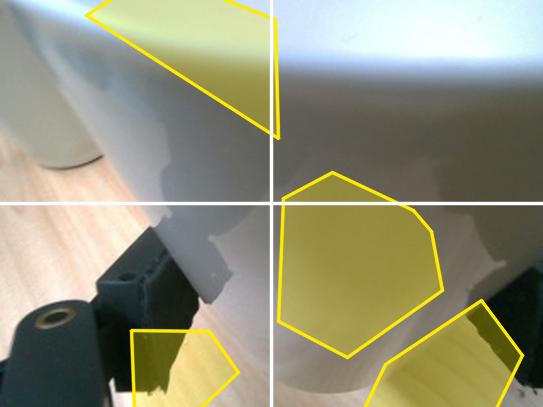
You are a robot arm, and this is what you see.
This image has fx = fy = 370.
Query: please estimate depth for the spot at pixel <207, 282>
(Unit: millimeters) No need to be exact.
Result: 71
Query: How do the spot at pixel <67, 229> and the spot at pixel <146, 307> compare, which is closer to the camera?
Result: spot at pixel <146, 307>
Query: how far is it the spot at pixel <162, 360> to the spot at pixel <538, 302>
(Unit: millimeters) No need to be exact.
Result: 73
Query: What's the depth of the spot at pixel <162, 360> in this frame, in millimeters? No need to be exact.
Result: 74
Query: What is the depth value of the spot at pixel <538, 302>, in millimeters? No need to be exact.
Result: 66
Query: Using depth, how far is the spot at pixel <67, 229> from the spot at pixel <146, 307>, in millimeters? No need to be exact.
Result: 183
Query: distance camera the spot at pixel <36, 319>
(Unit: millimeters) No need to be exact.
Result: 64
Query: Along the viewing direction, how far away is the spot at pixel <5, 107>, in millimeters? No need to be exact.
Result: 212
